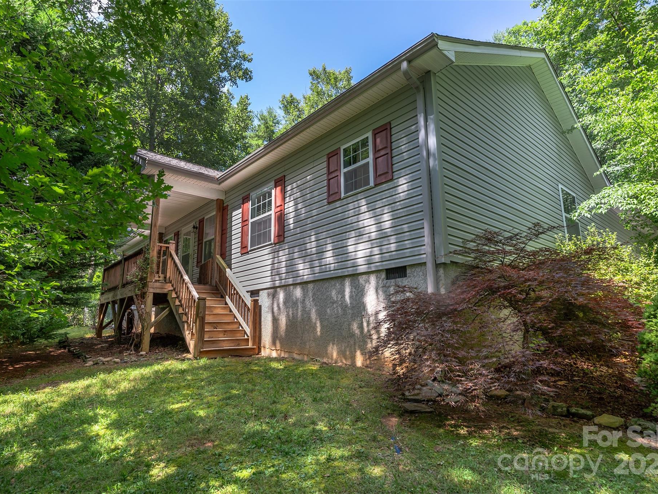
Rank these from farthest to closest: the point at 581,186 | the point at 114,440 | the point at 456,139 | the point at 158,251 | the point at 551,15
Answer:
the point at 551,15, the point at 581,186, the point at 158,251, the point at 456,139, the point at 114,440

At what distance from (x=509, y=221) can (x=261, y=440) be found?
6588 millimetres

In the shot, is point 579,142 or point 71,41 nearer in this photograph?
point 71,41

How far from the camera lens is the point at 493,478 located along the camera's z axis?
2.76 m

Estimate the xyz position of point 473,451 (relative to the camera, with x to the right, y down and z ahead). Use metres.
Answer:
(1.31, 1.85, 3.23)

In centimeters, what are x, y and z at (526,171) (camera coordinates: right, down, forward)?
(489, -186, 880)

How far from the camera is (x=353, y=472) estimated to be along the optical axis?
2921mm

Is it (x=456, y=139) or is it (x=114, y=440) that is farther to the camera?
(x=456, y=139)

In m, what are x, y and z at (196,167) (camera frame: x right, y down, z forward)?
(-4.43, -2.66, 12.06)

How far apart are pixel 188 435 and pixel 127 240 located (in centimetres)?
1526

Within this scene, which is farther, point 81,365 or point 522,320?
point 81,365

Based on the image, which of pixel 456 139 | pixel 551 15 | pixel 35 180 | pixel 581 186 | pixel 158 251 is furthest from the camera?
pixel 551 15

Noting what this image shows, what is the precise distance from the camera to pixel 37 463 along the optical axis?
10.5ft

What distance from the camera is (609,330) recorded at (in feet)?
13.4

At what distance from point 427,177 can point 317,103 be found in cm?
2516

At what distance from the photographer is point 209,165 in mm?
25213

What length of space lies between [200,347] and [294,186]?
415 cm

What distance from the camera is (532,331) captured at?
4.23m

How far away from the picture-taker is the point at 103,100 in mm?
3101

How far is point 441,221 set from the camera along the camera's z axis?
556 centimetres

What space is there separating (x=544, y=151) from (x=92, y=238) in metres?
10.8

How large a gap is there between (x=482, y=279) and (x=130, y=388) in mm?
5352

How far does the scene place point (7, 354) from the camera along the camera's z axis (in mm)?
9181
